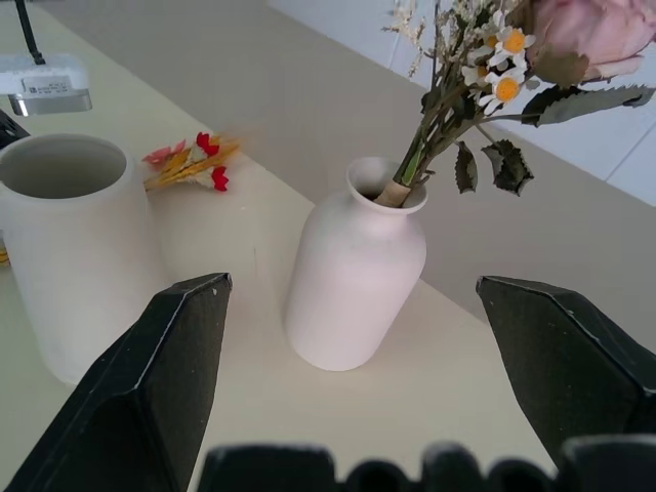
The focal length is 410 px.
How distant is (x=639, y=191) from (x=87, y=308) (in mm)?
690

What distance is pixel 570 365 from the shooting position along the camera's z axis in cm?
7.0

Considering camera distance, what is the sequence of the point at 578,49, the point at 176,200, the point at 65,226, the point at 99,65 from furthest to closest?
the point at 99,65 > the point at 176,200 > the point at 65,226 > the point at 578,49

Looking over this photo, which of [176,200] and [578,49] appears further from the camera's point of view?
[176,200]

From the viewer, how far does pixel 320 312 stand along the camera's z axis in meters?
0.26

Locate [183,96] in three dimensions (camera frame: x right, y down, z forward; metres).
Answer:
(-0.178, -0.189, 0.513)

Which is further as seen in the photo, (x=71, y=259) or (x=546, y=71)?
(x=71, y=259)

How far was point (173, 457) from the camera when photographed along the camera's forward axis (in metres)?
0.07

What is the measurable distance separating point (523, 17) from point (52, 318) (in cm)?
25.5

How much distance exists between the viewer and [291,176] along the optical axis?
17.55 inches

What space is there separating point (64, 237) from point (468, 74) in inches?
7.29

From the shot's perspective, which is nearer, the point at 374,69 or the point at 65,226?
the point at 65,226

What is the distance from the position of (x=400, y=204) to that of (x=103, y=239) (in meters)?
0.15

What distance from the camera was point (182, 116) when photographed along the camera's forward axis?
48.2 centimetres

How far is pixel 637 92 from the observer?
0.470ft

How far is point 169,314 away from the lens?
0.07 metres

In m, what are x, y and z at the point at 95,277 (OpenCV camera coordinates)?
(-0.108, 0.015, 0.191)

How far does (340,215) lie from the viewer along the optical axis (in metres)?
0.23

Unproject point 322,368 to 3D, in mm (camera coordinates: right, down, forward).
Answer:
(-1, 90, 295)

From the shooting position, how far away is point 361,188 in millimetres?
240

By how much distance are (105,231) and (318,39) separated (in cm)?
71.8

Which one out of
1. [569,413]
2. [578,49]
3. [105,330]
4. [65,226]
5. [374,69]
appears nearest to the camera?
[569,413]

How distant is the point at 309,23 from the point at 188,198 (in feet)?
1.77
